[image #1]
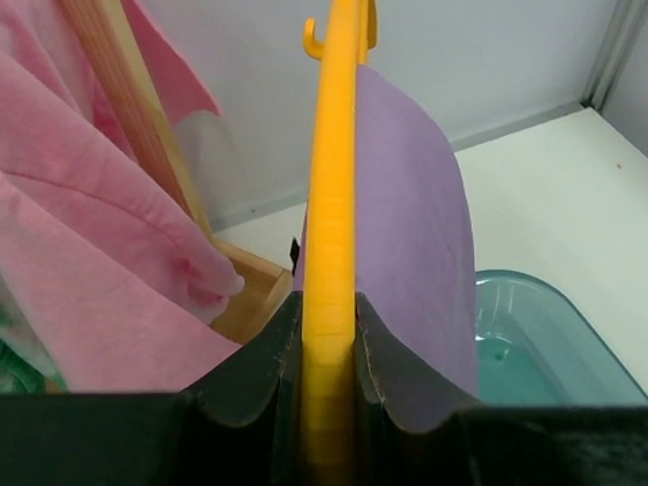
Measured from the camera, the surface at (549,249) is 65.7 centimeters away.
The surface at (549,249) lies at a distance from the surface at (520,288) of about 15.8 centimeters.
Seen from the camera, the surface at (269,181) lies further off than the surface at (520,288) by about 19.9 centimeters.
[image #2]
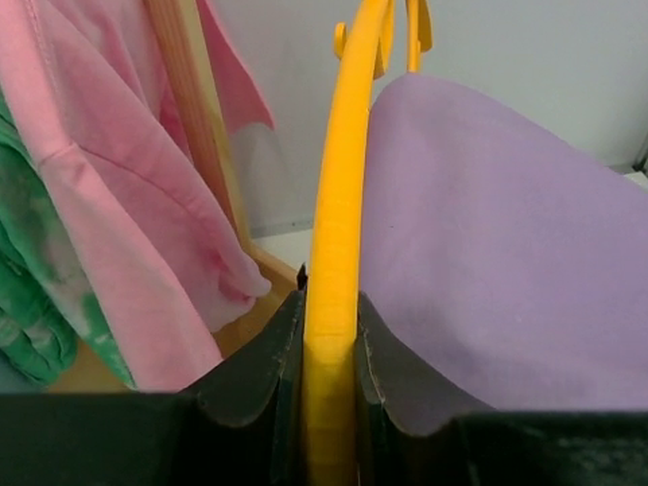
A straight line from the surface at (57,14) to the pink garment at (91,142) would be 4.9 centimeters long.
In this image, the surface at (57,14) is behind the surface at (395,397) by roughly 11.8 centimeters.
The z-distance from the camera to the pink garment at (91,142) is 21.0 centimeters.
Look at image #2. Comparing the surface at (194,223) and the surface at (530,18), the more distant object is the surface at (530,18).
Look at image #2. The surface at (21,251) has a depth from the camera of 28.1 centimeters.
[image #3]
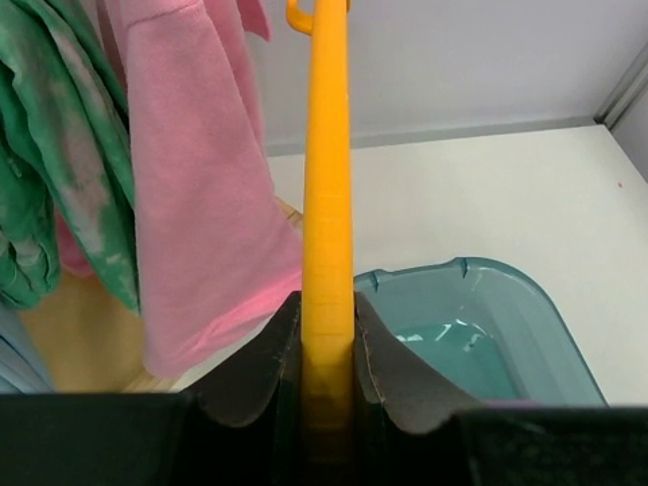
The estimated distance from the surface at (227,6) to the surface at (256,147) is 5.8 centimeters.
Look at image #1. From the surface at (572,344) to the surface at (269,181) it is 42.7 centimeters.
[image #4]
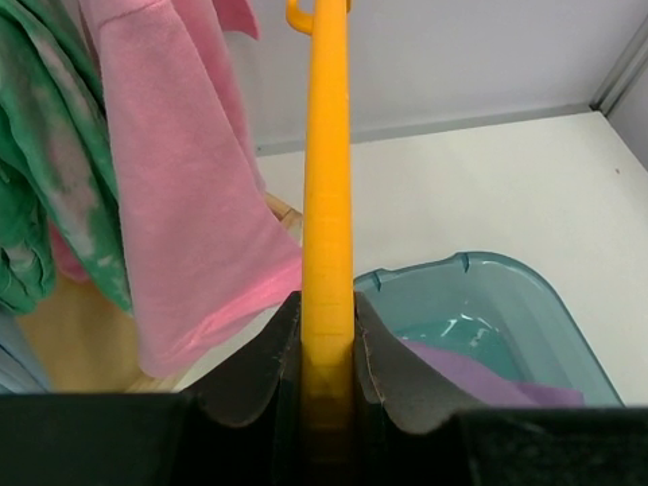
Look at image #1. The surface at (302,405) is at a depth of 9.9 centimeters.
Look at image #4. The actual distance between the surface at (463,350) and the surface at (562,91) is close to 49.0 centimeters.
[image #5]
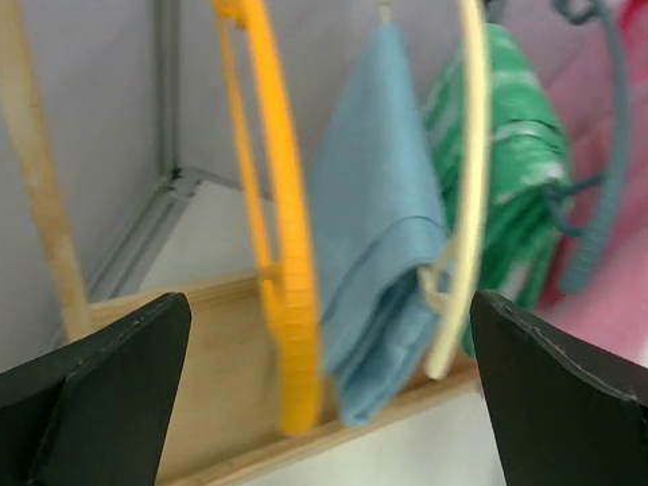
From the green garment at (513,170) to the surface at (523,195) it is 2.0 centimeters.
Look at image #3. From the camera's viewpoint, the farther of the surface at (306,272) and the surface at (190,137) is the surface at (190,137).
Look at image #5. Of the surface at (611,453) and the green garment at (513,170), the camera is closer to the surface at (611,453).
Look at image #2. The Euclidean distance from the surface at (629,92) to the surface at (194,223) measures 68.9 centimeters.
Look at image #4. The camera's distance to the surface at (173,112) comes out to 16.9 centimeters.
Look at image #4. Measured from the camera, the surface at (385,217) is 67.2 centimeters away.
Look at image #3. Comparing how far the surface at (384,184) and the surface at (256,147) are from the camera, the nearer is the surface at (256,147).
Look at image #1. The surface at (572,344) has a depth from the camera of 49.4 centimeters.
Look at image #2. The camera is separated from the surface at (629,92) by 72.9 centimeters.
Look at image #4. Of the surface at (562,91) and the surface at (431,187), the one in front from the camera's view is the surface at (431,187).
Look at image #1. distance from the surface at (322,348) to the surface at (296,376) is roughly 0.9 centimeters
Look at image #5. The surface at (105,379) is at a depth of 9.6 centimeters.
